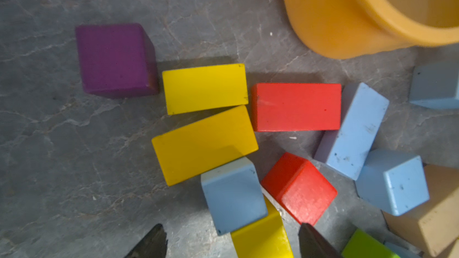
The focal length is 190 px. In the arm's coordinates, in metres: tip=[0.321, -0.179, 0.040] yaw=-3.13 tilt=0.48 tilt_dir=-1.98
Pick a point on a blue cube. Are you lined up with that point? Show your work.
Blue cube: pixel (449, 84)
Going straight down, the gripper lands at: (230, 221)
Offset right in the image ≈ 0.159 m
Offset up in the image ≈ 0.074 m
Image right, in the arm's axes = (cos(yaw), sin(yaw)) = (cos(-3.13), sin(-3.13)) = (-1.000, -0.012)
Image up, in the arm's axes = (-sin(yaw), cos(yaw)) = (0.012, -1.000)
Move = offset right × image right + offset up × image up = 0.159 × (-1.000, -0.012) + 0.074 × (0.012, -1.000) = (-0.158, -0.076) m
Goal = tip + move = (0.321, -0.179) + (-0.158, -0.076) = (0.163, -0.255) m
Length of the move = √((-0.158)² + (-0.076)²) = 0.175 m
Lined up (within 0.02 m)? 0.175 ≥ 0.02, so no
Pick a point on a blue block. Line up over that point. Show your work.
Blue block: pixel (230, 183)
Going straight down, the gripper lands at: (230, 221)
Offset right in the image ≈ 0.000 m
Offset up in the image ≈ 0.020 m
Image right, in the arm's axes = (cos(yaw), sin(yaw)) = (cos(-3.13), sin(-3.13)) = (-1.000, -0.012)
Image up, in the arm's axes = (-sin(yaw), cos(yaw)) = (0.012, -1.000)
Move = offset right × image right + offset up × image up = 0.000 × (-1.000, -0.012) + 0.020 × (0.012, -1.000) = (0.000, -0.020) m
Goal = tip + move = (0.321, -0.179) + (0.000, -0.020) = (0.321, -0.199) m
Length of the move = √(0.000² + (-0.020)²) = 0.02000 m
Lined up already (within 0.02 m)? 0.02000 ≥ 0.02, so no
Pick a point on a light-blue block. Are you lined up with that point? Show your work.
Light-blue block: pixel (344, 146)
Going straight down, the gripper lands at: (230, 221)
Offset right in the image ≈ 0.083 m
Offset up in the image ≈ 0.033 m
Image right, in the arm's axes = (cos(yaw), sin(yaw)) = (cos(-3.13), sin(-3.13)) = (-1.000, -0.012)
Image up, in the arm's axes = (-sin(yaw), cos(yaw)) = (0.012, -1.000)
Move = offset right × image right + offset up × image up = 0.083 × (-1.000, -0.012) + 0.033 × (0.012, -1.000) = (-0.083, -0.034) m
Goal = tip + move = (0.321, -0.179) + (-0.083, -0.034) = (0.238, -0.213) m
Length of the move = √((-0.083)² + (-0.034)²) = 0.090 m
Lined up (within 0.02 m)? 0.090 ≥ 0.02, so no
